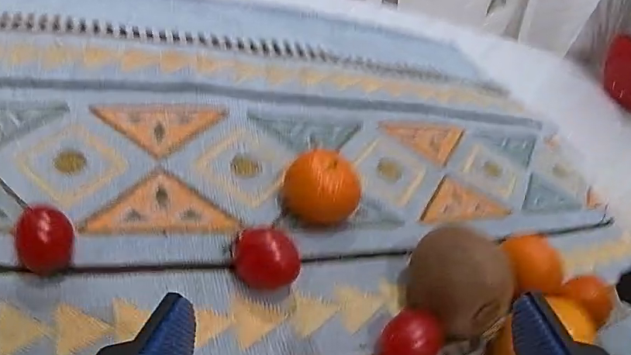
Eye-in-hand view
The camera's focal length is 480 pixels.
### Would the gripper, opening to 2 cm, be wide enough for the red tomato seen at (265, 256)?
Nope

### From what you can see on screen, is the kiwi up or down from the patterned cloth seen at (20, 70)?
Down

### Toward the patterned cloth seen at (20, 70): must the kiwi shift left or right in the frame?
Left

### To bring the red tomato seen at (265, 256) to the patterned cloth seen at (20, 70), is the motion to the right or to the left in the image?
Left

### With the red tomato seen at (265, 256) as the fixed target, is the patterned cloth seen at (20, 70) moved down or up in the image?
Down

